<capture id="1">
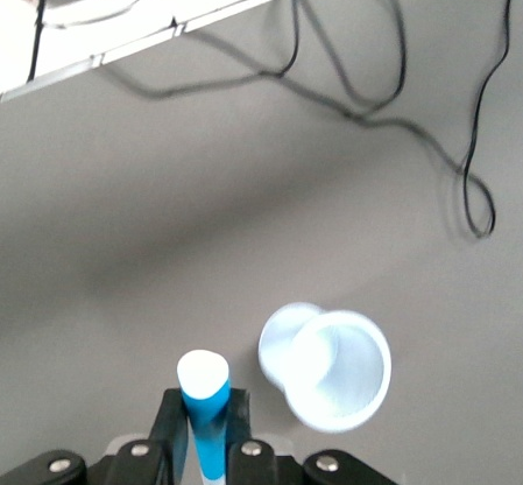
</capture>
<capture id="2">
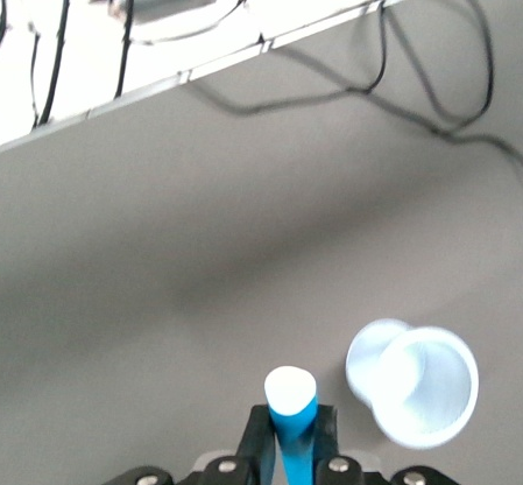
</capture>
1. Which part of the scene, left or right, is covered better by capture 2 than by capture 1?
left
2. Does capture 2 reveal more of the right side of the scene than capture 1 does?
no
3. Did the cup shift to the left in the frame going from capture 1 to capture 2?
no
